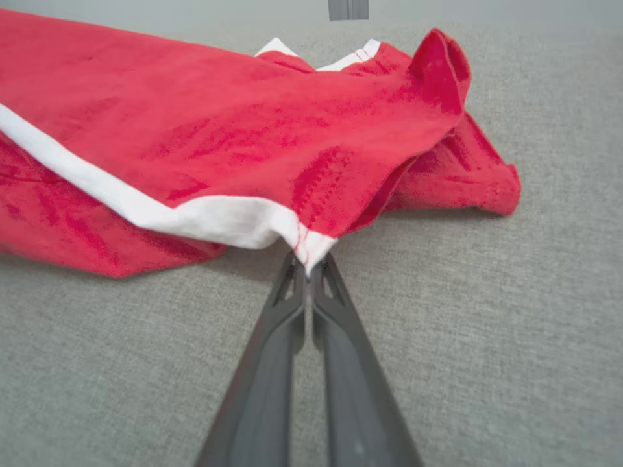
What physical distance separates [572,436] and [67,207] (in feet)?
0.708

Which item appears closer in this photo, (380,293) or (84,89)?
(380,293)

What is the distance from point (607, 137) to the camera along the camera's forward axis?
0.523ft

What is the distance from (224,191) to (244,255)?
0.130 ft

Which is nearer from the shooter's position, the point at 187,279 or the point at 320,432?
the point at 320,432

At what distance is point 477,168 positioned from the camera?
13.9cm

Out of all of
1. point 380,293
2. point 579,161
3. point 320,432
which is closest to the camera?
point 320,432

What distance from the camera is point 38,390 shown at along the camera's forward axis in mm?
128

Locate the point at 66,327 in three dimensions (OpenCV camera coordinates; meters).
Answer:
(-0.113, 0.044, 0.141)

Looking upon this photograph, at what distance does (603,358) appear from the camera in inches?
4.08

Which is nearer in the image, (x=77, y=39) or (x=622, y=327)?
(x=622, y=327)

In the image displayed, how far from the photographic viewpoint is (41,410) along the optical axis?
0.124m

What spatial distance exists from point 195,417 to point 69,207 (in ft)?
0.379

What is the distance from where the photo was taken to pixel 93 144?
0.453 ft

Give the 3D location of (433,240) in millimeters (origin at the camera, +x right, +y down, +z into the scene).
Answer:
(51, 3, 136)

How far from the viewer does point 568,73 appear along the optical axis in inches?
7.86

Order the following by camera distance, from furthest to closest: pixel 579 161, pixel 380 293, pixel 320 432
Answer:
pixel 579 161
pixel 380 293
pixel 320 432

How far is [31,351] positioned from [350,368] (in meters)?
0.157

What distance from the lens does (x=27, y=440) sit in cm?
11.9

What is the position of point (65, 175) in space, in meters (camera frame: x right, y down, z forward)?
(-0.110, -0.026, 0.136)

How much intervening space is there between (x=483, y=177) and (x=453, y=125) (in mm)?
26

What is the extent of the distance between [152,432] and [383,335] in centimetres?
9.1

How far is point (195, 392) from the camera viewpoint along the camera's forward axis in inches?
4.60
